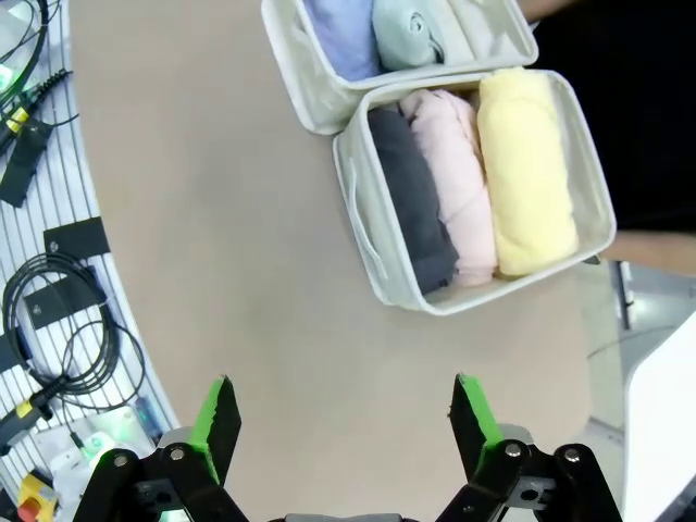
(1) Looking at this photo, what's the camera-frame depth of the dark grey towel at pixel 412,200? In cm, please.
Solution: 39.7 cm
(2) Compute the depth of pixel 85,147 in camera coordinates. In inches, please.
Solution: 15.6 in
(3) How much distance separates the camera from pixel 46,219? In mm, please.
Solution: 510 mm
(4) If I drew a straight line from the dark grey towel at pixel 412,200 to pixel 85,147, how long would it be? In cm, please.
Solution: 40.1 cm
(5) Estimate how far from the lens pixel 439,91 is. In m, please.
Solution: 0.394 m
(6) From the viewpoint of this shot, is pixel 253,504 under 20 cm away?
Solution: no
